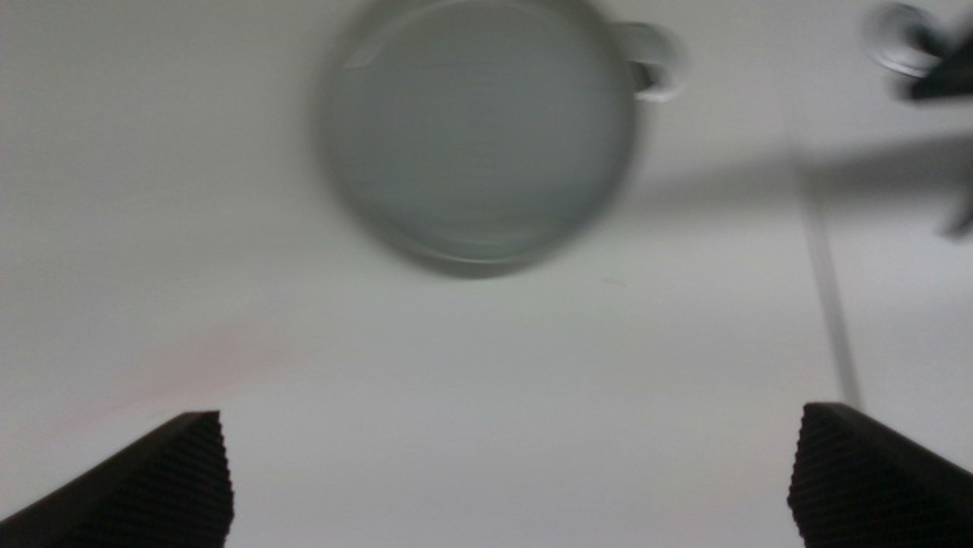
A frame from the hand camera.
Operator: Looking at the image, how far left or right of the fingertips is the mint bowl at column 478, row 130? No need to be exact.
Robot: Looks like 12 mm to the left.
Operator: Given the gripper's current pointing direction, how far ahead of the fingertips is the mint bowl? No need to be exact.
Robot: 311 mm more.
Operator: Report the mint bowl's offset above or below the gripper's aim line in the gripper frame. No need to be exact.
Robot: Estimate: 14 mm up.
